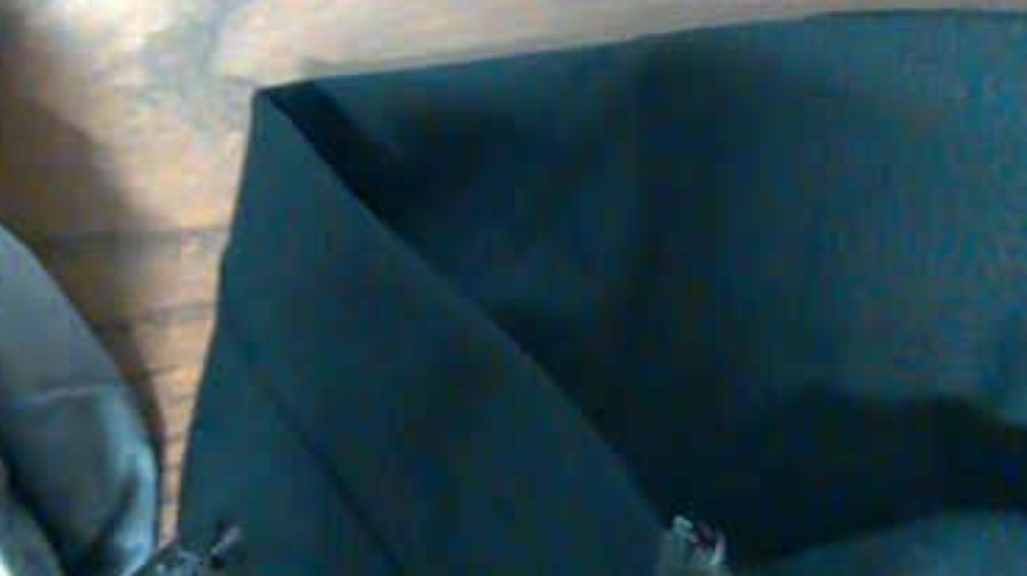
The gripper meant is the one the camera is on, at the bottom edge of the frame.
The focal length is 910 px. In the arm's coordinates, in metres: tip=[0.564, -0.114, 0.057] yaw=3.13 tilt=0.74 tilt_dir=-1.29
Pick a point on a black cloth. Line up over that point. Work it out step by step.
Black cloth: pixel (858, 285)
Going straight down, the gripper lands at: (535, 530)
Offset right in the image ~ 0.052 m
Offset up in the image ~ 0.039 m
Image right, in the arm's axes = (cos(yaw), sin(yaw)) = (cos(3.13), sin(3.13)) = (-1.000, 0.012)
Image up, in the arm's axes = (-sin(yaw), cos(yaw)) = (-0.012, -1.000)
Move = offset right * image right + offset up * image up = 0.052 * (-1.000, 0.012) + 0.039 * (-0.012, -1.000) = (-0.052, -0.038) m
New position = tip + move = (0.564, -0.114) + (-0.052, -0.038) = (0.512, -0.152) m
Length of the move = sqrt((-0.052)**2 + (-0.038)**2) = 0.064 m
Already lined up (within 0.02 m)? 0.064 >= 0.02, so no
